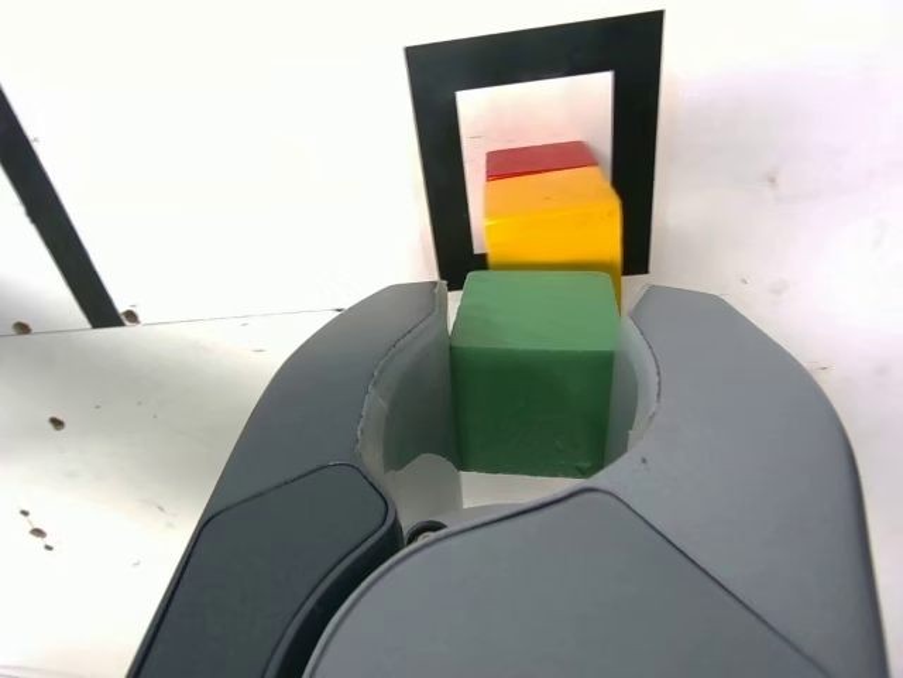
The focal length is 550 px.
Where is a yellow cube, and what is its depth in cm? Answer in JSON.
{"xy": [553, 223], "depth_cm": 16.1}
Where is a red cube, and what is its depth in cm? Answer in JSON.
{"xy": [539, 158], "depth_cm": 20.9}
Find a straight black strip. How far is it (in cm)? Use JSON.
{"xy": [51, 215], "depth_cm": 25.9}
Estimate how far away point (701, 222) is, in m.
0.240
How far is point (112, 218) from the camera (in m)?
0.258
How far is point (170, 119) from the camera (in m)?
0.232
